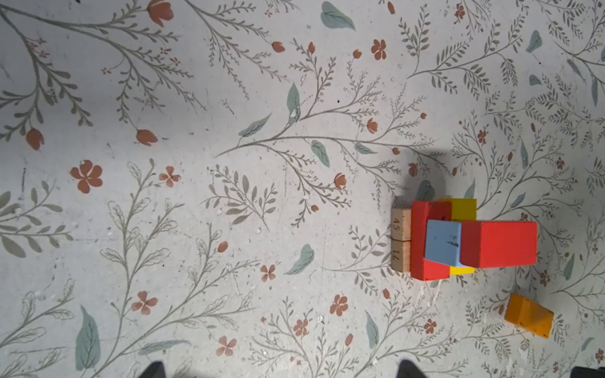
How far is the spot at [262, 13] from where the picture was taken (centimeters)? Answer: 22.7 cm
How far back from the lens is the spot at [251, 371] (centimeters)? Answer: 22.1 cm
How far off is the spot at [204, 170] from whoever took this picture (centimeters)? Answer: 20.8 cm
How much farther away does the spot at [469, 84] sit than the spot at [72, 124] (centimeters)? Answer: 15.1 cm
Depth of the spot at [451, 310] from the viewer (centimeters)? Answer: 31.3 cm
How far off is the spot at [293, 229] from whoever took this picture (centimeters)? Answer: 23.7 cm
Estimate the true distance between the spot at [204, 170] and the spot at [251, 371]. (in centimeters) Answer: 13.8 cm
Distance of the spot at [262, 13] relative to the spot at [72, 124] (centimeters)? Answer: 14.2 cm
